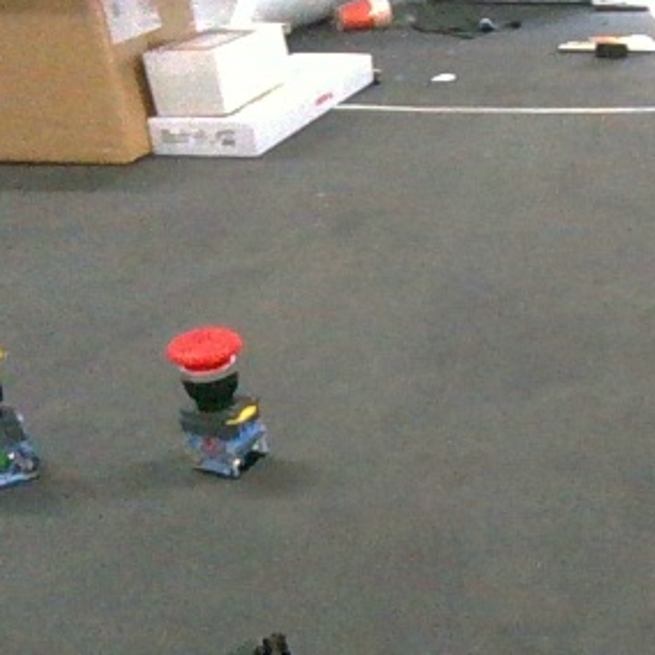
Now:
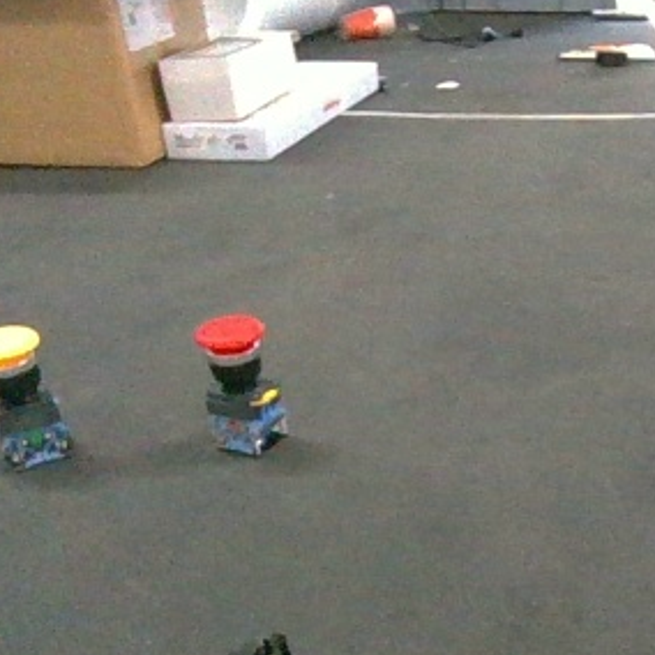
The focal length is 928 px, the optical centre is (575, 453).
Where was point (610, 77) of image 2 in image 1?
[609, 69]
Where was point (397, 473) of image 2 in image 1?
[384, 497]
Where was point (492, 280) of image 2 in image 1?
[487, 283]
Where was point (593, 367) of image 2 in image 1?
[592, 379]
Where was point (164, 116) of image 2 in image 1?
[150, 110]
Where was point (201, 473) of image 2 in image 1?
[176, 497]
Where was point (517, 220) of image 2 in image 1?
[514, 219]
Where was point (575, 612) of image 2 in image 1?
[572, 654]
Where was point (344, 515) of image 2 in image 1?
[326, 543]
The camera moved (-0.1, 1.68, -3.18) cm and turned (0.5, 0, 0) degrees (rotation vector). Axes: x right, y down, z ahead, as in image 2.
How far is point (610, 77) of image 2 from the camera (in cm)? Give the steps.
Match in image 1: (609, 69)
Lens distortion: small
Without the rotation = (609, 69) rotated by (-0.5, 0, 0) degrees = (609, 78)
Disparity in x = 609 - 610 = -1 px, too small to triangulate
Estimated depth: about 179.9 cm
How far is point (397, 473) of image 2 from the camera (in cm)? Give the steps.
Match in image 1: (384, 497)
Lens distortion: small
Without the rotation = (384, 497) rotated by (-0.5, 0, 0) degrees = (384, 505)
Disparity in y = 505 - 473 = 32 px
Pixels from centre = 505 - 453 = 52 px
Depth = (focal length * move down - pixels from centre * move ahead) / disparity = (928 * 1.68 - 52 * (-3.18)) / 32 = (1559.04 - (-165.36)) / 32 = 1724.4 / 32 = 53.9 cm
